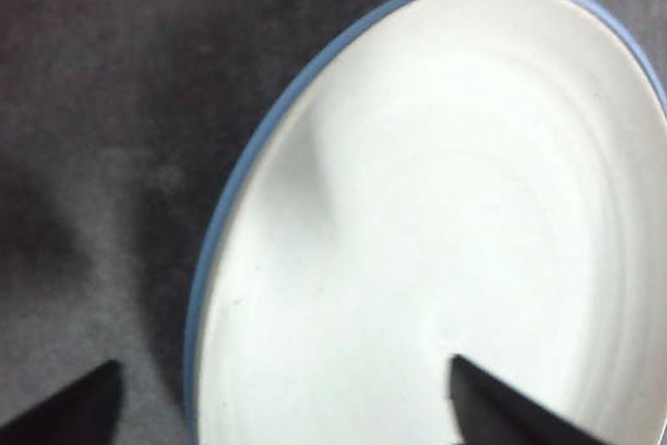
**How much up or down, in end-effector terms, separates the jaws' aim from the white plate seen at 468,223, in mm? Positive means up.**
7

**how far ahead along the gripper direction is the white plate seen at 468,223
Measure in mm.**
78

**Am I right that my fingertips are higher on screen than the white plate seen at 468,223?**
no

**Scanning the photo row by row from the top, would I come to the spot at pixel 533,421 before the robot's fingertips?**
no

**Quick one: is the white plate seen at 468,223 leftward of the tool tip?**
no

